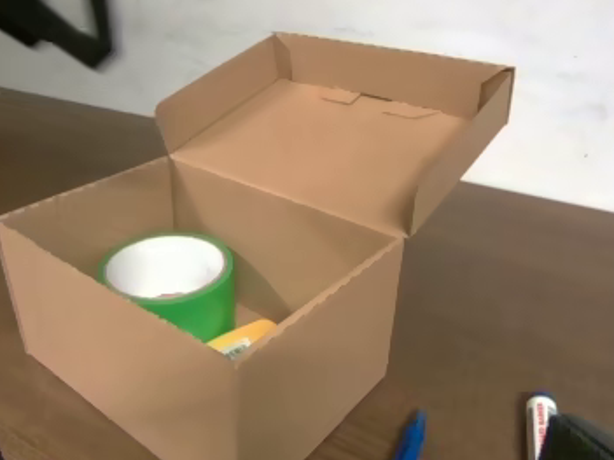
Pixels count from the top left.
So how far away from us is the spot at pixel [279, 104] in this picture, in centimetres? Reply in plain English.
In this image, the depth of the spot at pixel [279, 104] is roughly 44.6cm.

What's the camera's distance to the green tape roll at [193, 305], in centimetres? Reply in plain English.
From where the picture was taken, the green tape roll at [193, 305] is about 34.3cm away.

How much distance separates the camera from the spot at pixel [210, 354], in centimetres? Reply in plain English.
The distance from the camera to the spot at pixel [210, 354] is 22.8cm.

